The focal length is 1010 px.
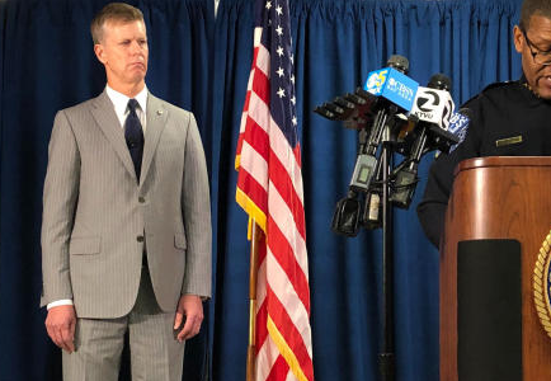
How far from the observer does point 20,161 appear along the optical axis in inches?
196

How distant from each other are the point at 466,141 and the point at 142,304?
1.56 m

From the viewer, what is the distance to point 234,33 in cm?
512

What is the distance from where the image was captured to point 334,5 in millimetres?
5131

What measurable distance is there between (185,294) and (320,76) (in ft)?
6.28

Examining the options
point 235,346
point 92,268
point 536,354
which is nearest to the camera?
point 536,354

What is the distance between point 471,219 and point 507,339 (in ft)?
0.62

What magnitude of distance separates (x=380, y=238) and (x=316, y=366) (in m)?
0.69

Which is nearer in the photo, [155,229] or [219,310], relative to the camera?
[155,229]

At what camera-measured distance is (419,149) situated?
6.85 feet

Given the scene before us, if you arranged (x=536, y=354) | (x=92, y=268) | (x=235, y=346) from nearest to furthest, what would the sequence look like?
(x=536, y=354)
(x=92, y=268)
(x=235, y=346)

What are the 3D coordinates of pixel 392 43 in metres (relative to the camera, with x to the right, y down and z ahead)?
(0.59, -0.73, 5.10)

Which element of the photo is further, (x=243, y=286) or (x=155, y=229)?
(x=243, y=286)

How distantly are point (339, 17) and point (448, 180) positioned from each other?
3223 mm

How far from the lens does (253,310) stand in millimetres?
3576

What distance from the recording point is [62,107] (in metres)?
5.06

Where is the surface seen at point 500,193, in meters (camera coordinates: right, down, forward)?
(0.33, 0.00, 1.48)

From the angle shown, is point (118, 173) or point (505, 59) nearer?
point (118, 173)

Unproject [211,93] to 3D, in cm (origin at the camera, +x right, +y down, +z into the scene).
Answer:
(-32, -48, 509)

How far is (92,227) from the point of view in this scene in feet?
11.1

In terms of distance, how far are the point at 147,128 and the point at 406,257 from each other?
1.81 m

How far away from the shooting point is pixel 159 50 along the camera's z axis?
16.8 ft

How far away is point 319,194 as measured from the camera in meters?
4.94
